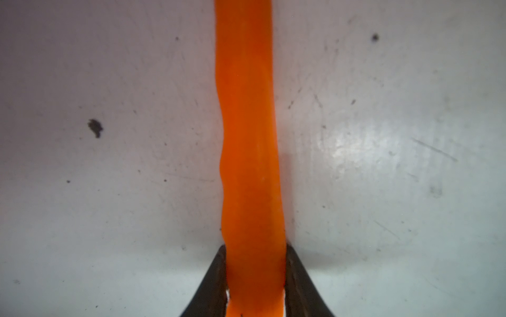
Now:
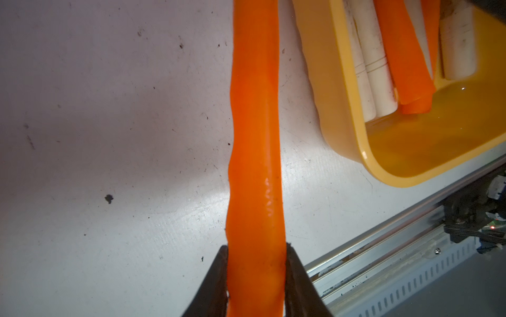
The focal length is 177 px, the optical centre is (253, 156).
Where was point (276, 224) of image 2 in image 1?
moved
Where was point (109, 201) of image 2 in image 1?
[97, 133]
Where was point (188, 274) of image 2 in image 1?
hidden
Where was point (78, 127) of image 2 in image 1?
out of view
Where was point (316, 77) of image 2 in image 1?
out of view
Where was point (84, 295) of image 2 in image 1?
[83, 259]
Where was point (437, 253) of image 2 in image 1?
out of view
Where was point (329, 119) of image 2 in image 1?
out of view
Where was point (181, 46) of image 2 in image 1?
out of view
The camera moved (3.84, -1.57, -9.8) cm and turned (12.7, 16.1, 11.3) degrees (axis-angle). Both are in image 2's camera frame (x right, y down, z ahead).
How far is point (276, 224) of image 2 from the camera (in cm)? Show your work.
Match in image 1: it moved, so can't triangulate
Depth by eye ≈ 7.2 cm
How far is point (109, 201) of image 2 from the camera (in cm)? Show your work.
Match in image 1: (97, 133)
Lens distortion: small
Without the rotation = (97, 133) rotated by (-12.7, -16.1, -11.3) degrees = (-27, 222)
Shift in x = -27 - 109 = -136 px
Pixels from centre = -27 - 253 = -280 px
Depth = (focal length · move right - pixels from centre · move ahead) / shift = (177 · 3.84 - (-280) · (-9.8)) / (-136) = (679.68 - 2744) / (-136) = -2064.32 / (-136) = 15.2 cm
